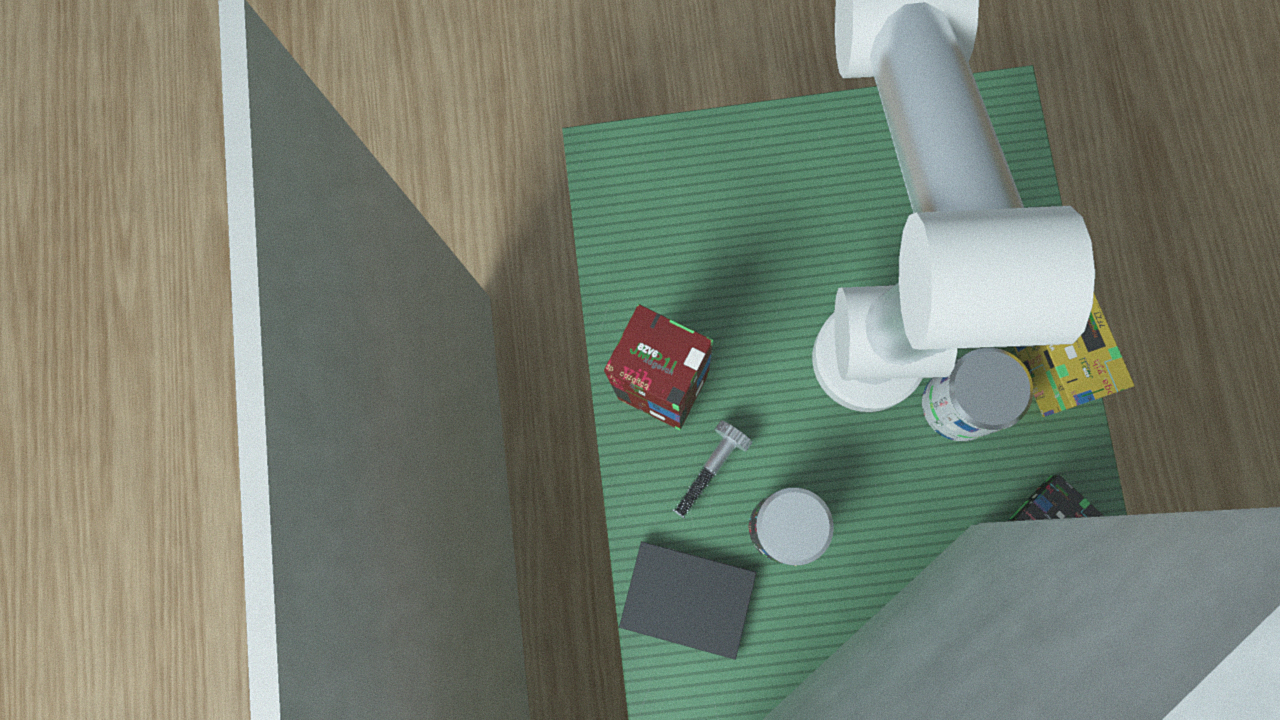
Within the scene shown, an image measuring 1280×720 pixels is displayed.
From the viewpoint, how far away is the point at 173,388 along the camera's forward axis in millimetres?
1726

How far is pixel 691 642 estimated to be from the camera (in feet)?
3.05

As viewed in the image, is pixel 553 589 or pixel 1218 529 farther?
pixel 553 589

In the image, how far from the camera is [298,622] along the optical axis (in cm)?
72.3

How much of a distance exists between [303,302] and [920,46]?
0.52 meters

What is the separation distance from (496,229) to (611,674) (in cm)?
78.6

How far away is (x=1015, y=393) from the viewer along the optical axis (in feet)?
2.85

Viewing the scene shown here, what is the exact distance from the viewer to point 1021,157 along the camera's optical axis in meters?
1.02

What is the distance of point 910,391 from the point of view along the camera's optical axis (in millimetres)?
950

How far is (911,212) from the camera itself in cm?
101.6

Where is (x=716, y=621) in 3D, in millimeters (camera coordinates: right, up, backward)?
(73, -248, -933)

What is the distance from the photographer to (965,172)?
599mm

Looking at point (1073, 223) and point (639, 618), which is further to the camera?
point (639, 618)

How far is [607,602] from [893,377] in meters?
0.91

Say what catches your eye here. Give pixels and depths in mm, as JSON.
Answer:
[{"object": "bolt", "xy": [713, 464], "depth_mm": 953}]

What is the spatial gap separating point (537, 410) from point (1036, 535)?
41.60 inches

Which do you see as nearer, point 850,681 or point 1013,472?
point 850,681

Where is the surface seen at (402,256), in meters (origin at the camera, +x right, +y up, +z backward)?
(-0.280, 0.122, -1.159)
